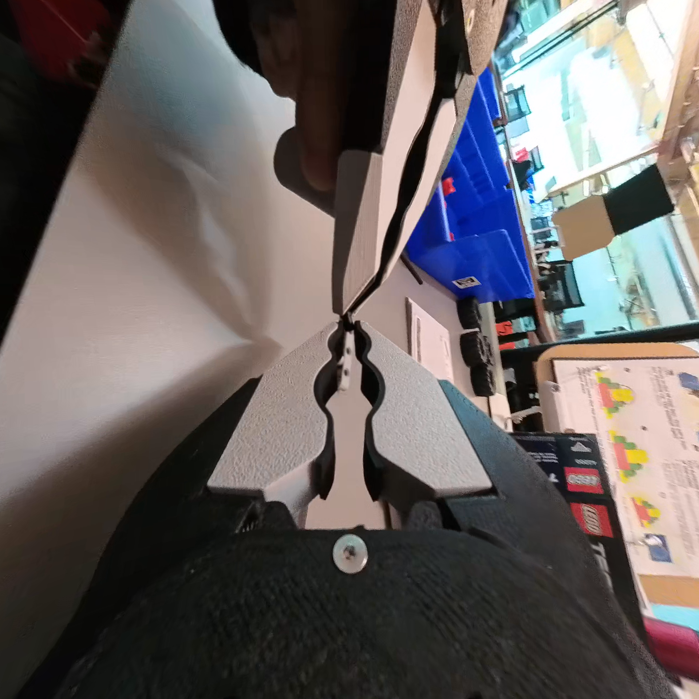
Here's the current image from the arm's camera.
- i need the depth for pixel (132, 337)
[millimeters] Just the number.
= 111
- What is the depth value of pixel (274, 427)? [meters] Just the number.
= 0.078
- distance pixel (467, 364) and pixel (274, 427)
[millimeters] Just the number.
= 433
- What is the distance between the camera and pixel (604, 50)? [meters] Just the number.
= 4.400
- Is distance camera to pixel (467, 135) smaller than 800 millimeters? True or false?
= true
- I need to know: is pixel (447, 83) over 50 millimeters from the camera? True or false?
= true
